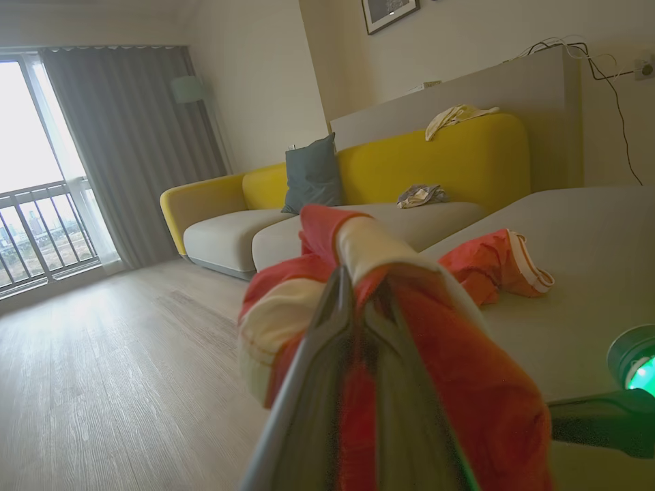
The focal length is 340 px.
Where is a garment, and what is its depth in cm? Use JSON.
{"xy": [421, 195], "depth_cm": 134.5}
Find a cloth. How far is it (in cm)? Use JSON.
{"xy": [455, 114], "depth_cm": 145.4}
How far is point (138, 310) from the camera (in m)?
1.940
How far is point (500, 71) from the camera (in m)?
1.390
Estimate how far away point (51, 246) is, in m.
2.635
